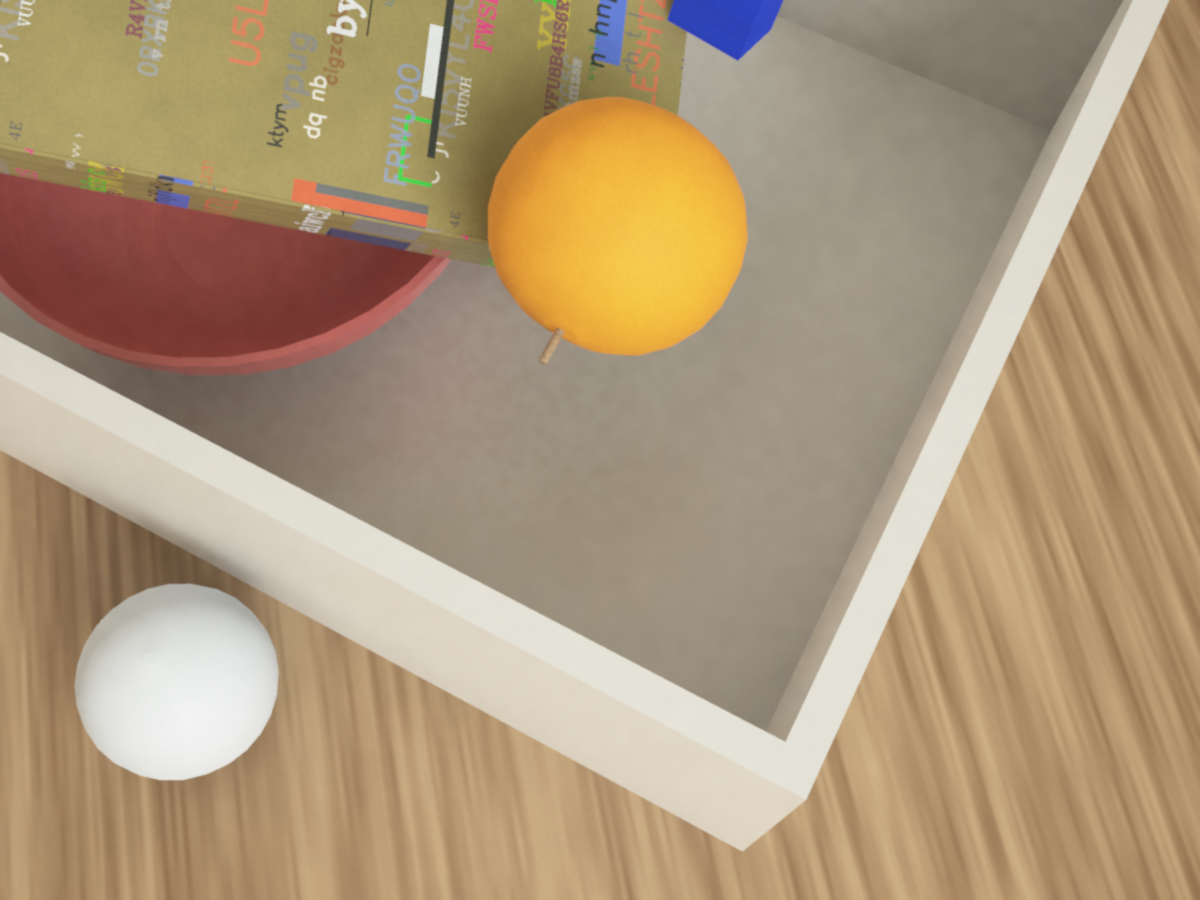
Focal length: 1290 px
depth at the ball at (176, 681): 353 mm
estimated depth of the spot at pixel (899, 118): 490 mm
3D dist the ball at (176, 681) to the spot at pixel (42, 824): 82 mm
the spot at pixel (490, 162) range from camera: 373 mm
